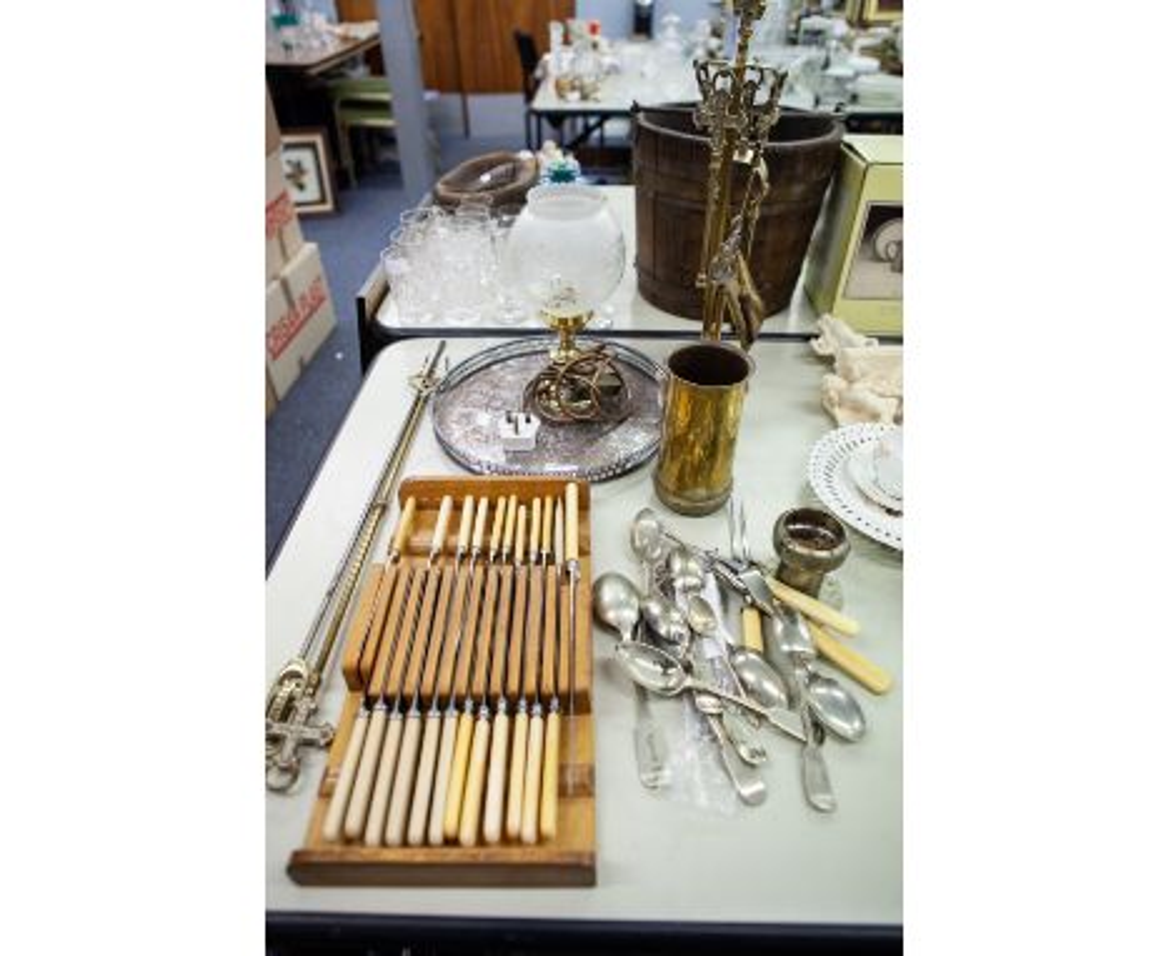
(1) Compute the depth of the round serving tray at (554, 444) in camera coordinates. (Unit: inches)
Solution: roughly 38.9 inches
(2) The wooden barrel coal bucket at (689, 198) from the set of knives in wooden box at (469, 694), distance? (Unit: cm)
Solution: roughly 77.0 centimeters
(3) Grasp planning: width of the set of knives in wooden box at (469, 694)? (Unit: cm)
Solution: roughly 21.1 centimeters
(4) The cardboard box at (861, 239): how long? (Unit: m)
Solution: roughly 0.287 meters
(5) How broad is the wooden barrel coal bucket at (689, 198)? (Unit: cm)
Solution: roughly 31.8 centimeters
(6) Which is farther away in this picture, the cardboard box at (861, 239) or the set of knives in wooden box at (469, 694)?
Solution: the cardboard box
